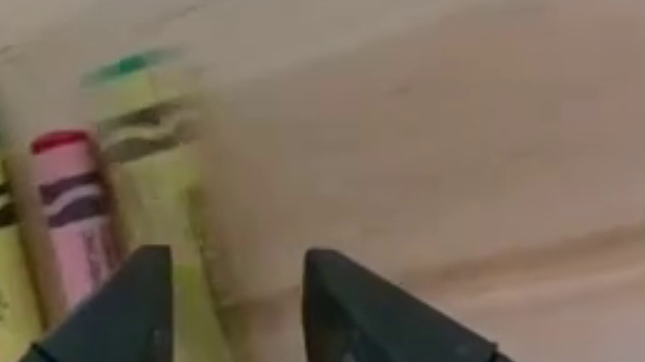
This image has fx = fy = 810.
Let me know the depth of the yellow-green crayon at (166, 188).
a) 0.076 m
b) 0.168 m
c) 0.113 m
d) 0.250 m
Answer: c
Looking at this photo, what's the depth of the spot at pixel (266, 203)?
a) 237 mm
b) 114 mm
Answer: b
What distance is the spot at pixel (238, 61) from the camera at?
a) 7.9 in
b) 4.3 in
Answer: b
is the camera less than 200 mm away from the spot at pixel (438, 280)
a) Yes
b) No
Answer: a
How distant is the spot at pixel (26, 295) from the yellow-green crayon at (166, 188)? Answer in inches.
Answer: 1.1 in
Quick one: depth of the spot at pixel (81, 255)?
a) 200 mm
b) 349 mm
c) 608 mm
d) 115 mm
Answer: d
